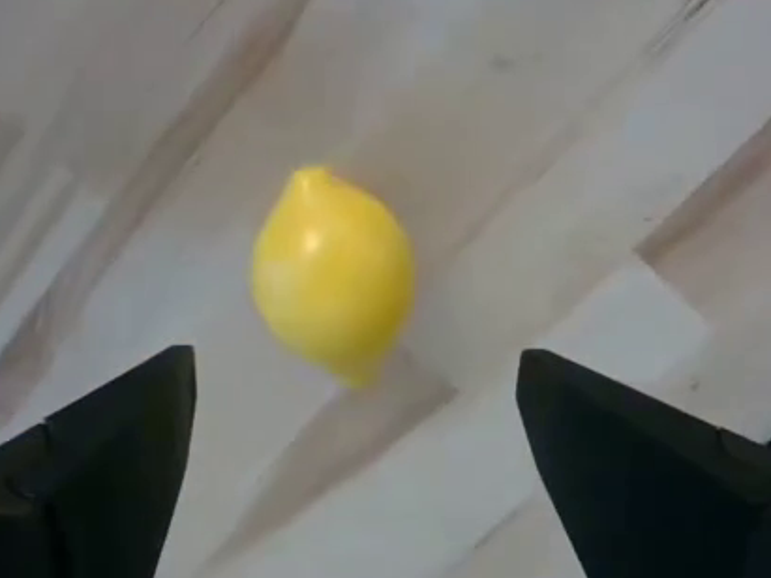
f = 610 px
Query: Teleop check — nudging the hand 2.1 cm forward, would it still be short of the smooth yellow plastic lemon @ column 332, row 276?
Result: Yes.
